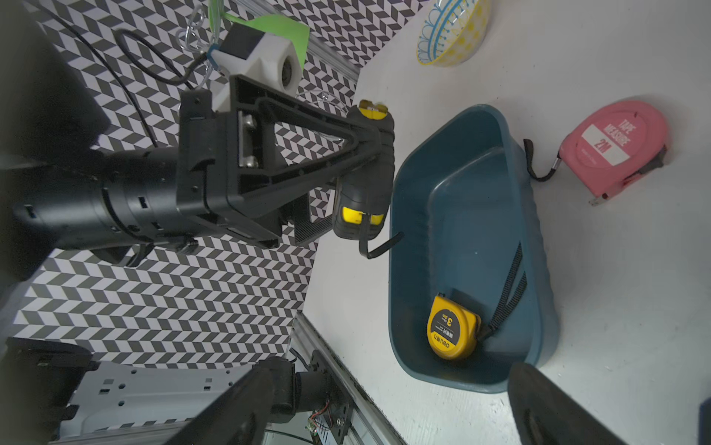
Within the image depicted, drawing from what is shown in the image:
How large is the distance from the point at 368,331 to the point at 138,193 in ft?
1.11

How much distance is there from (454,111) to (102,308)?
0.75 meters

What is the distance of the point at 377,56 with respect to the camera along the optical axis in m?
0.64

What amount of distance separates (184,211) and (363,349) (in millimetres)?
346

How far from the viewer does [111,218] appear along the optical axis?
0.15 m

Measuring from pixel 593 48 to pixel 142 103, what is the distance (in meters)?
0.76

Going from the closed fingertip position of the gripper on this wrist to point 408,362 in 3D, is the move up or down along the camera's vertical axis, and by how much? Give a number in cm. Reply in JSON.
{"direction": "down", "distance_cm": 7.2}

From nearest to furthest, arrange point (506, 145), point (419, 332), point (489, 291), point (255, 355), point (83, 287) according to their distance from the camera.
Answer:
point (506, 145), point (489, 291), point (419, 332), point (83, 287), point (255, 355)

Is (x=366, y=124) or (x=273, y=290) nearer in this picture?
(x=366, y=124)

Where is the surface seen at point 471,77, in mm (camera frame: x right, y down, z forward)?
(140, -195, 340)

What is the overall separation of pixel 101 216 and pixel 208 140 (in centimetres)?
8.6

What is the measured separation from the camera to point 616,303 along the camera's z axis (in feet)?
0.57

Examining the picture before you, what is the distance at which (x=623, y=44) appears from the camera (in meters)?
0.21

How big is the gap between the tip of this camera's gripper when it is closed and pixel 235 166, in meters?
0.11

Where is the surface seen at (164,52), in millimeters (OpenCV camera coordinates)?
(-442, -358, 536)

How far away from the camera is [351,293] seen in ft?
1.54

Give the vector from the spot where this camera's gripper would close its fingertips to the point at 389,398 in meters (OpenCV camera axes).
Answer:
(0.023, 0.159, 0.238)

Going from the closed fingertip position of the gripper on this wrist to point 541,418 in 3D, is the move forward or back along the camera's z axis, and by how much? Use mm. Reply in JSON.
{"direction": "back", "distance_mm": 24}

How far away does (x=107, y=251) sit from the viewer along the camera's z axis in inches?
6.87

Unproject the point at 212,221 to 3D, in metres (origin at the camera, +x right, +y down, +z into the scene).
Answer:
(-0.087, -0.005, 0.138)

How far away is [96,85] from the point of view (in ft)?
1.61

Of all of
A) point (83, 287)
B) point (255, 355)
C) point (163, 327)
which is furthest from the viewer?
point (255, 355)

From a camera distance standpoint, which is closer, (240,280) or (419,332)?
(419,332)

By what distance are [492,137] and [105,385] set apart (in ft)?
1.73

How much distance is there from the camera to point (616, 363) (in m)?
0.17

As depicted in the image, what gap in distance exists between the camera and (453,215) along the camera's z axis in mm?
303

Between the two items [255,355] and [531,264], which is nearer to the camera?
[531,264]
